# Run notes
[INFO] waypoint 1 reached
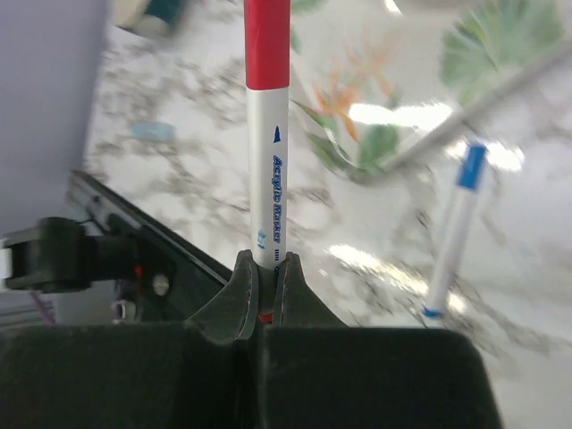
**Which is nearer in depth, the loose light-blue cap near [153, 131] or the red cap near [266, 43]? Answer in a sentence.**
The nearer to the camera, of the loose light-blue cap near [153, 131] and the red cap near [266, 43], is the red cap.

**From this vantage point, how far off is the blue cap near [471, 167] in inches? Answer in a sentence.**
From where the picture was taken, the blue cap near [471, 167] is about 9.1 inches away.

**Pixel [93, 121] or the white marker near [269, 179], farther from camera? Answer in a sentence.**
Of pixel [93, 121] and the white marker near [269, 179], the one sitting further away is pixel [93, 121].

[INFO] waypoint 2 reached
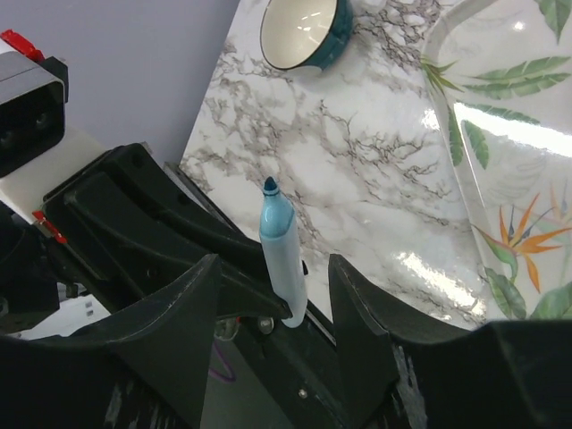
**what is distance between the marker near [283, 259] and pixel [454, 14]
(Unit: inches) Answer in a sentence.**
The real-world distance between the marker near [283, 259] and pixel [454, 14] is approximately 12.3 inches.

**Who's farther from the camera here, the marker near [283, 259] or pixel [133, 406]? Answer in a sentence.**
Ranking the marker near [283, 259] and pixel [133, 406] by depth, the farther comes out as the marker near [283, 259].

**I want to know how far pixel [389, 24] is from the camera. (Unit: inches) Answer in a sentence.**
Pixel [389, 24] lies at roughly 15.2 inches from the camera.

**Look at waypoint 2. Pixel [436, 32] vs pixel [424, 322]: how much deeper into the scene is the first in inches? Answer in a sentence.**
The range offset of pixel [436, 32] beyond pixel [424, 322] is 10.3 inches.

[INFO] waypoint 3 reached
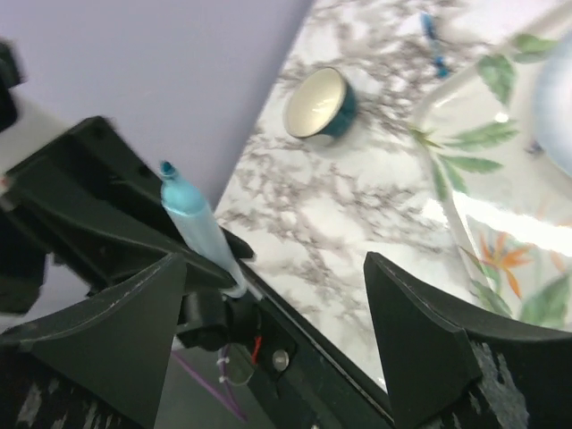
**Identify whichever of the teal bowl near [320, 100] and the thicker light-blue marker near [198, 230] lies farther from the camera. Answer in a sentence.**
Of the pair the teal bowl near [320, 100] and the thicker light-blue marker near [198, 230], the one farther out is the teal bowl.

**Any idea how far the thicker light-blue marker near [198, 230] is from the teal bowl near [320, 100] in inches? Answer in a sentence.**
The thicker light-blue marker near [198, 230] and the teal bowl near [320, 100] sit about 17.4 inches from each other.

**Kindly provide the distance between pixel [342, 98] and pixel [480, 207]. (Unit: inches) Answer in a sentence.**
The distance from pixel [342, 98] to pixel [480, 207] is 8.9 inches.

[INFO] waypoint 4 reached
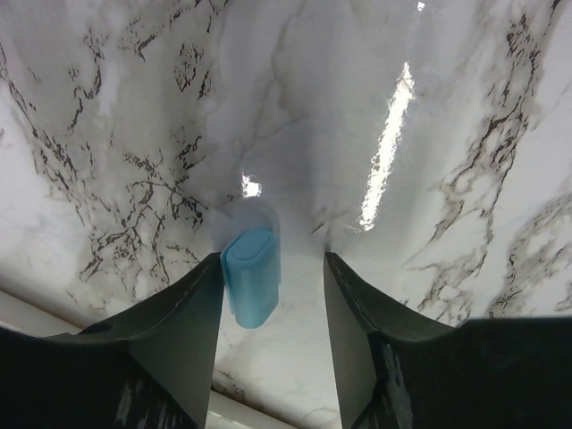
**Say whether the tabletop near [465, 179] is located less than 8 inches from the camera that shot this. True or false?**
true

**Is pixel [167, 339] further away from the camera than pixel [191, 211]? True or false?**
false

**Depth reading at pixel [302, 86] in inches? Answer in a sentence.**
The depth of pixel [302, 86] is 4.3 inches.

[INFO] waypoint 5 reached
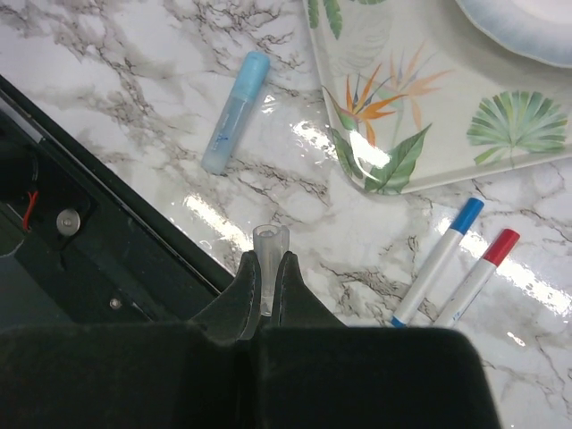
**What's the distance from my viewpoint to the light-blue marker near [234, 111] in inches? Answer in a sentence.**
Measured from the camera, the light-blue marker near [234, 111] is 12.8 inches away.

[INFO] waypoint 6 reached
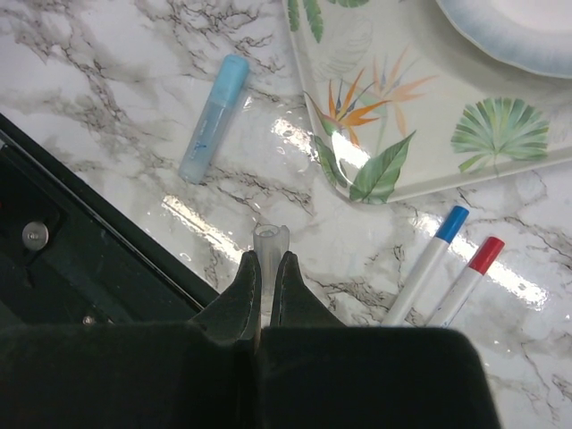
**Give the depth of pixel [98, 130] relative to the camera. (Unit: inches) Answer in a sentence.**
Looking through the camera, pixel [98, 130] is about 13.6 inches away.

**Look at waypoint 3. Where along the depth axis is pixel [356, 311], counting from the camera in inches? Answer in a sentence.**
The camera is separated from pixel [356, 311] by 17.8 inches.

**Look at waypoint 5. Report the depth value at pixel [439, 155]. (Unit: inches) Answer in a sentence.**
The distance from the camera to pixel [439, 155] is 11.4 inches.

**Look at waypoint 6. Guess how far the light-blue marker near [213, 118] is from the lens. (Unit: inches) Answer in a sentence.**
The picture puts the light-blue marker near [213, 118] at a depth of 12.2 inches.

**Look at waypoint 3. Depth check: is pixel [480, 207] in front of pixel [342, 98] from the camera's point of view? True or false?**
true

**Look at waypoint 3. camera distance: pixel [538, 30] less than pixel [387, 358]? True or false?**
false

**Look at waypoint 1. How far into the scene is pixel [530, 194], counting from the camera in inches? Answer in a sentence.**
Measured from the camera, pixel [530, 194] is 8.5 inches away.

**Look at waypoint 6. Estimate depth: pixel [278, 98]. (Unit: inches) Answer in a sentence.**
Along the camera's viewing axis, pixel [278, 98] is 12.4 inches out.

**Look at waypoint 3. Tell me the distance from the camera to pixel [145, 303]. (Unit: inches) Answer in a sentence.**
The distance between the camera and pixel [145, 303] comes out to 4.1 inches.

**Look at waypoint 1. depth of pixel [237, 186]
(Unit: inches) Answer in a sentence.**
Along the camera's viewing axis, pixel [237, 186] is 15.1 inches out.

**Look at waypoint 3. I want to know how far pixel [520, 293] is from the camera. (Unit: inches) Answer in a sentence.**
Pixel [520, 293] has a depth from the camera of 13.1 inches.

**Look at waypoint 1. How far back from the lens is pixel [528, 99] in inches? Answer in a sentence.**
The distance between the lens and pixel [528, 99] is 8.6 inches.

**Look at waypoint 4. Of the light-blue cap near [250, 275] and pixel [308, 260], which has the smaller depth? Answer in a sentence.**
When the light-blue cap near [250, 275] and pixel [308, 260] are compared by distance to the camera, the closer is the light-blue cap near [250, 275].

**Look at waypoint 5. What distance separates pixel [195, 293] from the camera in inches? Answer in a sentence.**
Measured from the camera, pixel [195, 293] is 13.3 inches away.

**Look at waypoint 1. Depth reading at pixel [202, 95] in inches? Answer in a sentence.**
From where the picture was taken, pixel [202, 95] is about 16.9 inches away.

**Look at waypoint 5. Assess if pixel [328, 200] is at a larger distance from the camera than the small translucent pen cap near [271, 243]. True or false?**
true

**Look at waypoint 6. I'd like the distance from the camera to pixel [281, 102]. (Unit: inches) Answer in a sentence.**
The camera depth at pixel [281, 102] is 12.4 inches.

